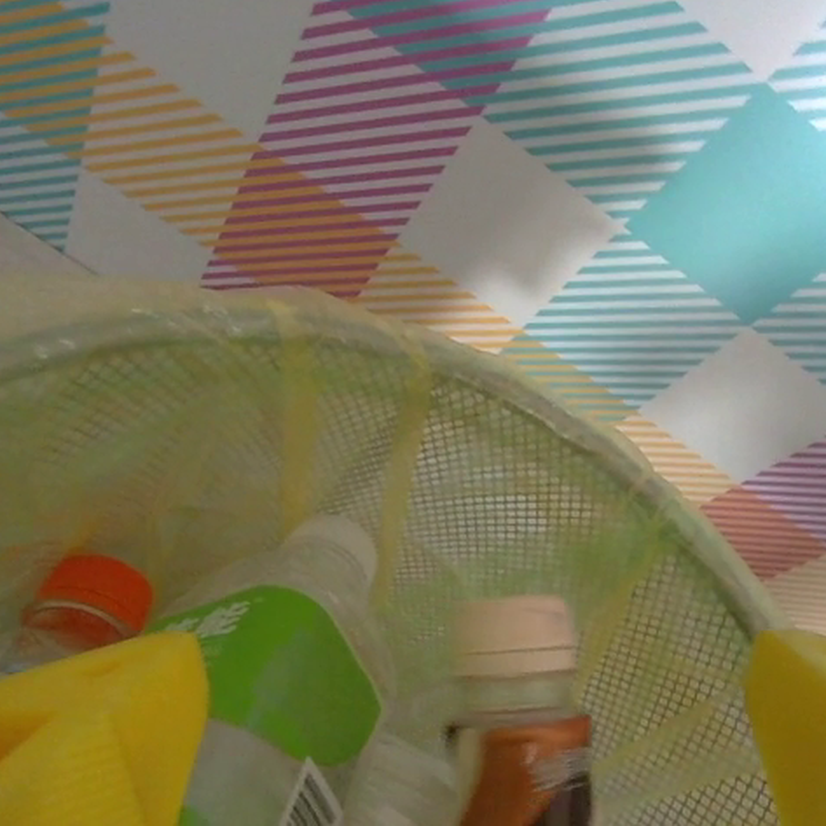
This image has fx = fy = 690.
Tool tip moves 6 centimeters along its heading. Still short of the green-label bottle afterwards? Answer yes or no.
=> no
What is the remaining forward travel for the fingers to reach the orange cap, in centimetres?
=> 8.1 centimeters
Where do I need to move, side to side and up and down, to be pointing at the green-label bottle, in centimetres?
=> 4.4 centimeters left / 3.7 centimeters down
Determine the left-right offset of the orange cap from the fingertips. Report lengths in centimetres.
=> 10.6 centimeters left
